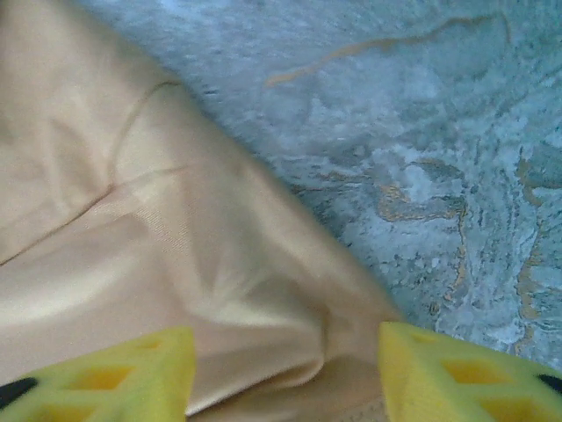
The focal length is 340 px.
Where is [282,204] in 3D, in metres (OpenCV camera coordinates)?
(0.000, -0.002, 0.095)

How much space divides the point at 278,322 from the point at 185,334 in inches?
1.03

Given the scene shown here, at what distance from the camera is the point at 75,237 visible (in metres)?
0.11

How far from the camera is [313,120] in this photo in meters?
0.10

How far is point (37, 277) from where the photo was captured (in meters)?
0.11

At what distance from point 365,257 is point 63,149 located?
9.5cm

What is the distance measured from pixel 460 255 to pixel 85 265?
0.11m

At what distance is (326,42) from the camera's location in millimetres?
97

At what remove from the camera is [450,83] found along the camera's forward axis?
0.309 ft

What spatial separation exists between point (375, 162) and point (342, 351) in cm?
5.5

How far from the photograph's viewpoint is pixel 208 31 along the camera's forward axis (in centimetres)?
10.1

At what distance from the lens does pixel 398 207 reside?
9.9 cm

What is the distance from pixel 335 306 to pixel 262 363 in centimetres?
2.7

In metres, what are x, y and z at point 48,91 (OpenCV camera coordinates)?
(-0.066, -0.034, 0.097)

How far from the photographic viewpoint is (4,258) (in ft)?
0.36

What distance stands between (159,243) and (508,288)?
102mm

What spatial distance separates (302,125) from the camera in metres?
0.10

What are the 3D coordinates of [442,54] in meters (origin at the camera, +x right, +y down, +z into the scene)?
(0.044, -0.043, 0.094)
